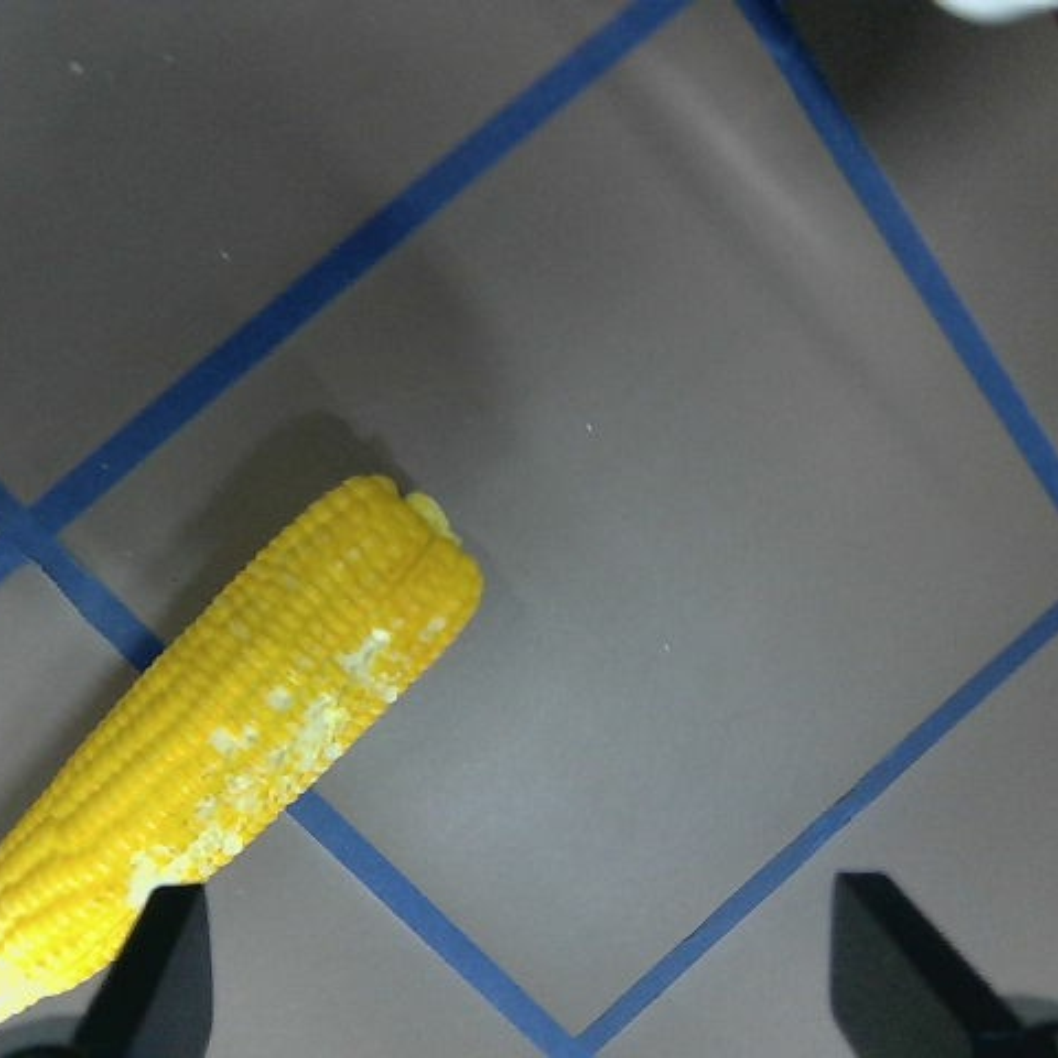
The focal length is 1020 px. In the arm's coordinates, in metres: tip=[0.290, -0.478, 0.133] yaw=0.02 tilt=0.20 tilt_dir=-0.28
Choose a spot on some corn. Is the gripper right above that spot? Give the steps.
Corn: at (362, 594)
Where the gripper would land: (410, 697)
Gap right in the picture ≈ -0.012 m
Gap up in the picture ≈ 0.029 m
Picture right, in the arm's axes = (cos(yaw), sin(yaw)) = (cos(0.02), sin(0.02)) = (1.000, 0.020)
Picture up, in the arm's axes = (-sin(yaw), cos(yaw)) = (-0.020, 1.000)
Move = gap right * picture right + gap up * picture up = -0.012 * (1.000, 0.020) + 0.029 * (-0.020, 1.000) = (-0.013, 0.029) m
Target = tip + move = (0.290, -0.478) + (-0.013, 0.029) = (0.277, -0.449) m
Distance to move = sqrt((-0.013)^2 + 0.029^2) = 0.032 m
Lined up (within 0.02 m)? 0.032 >= 0.02, so no
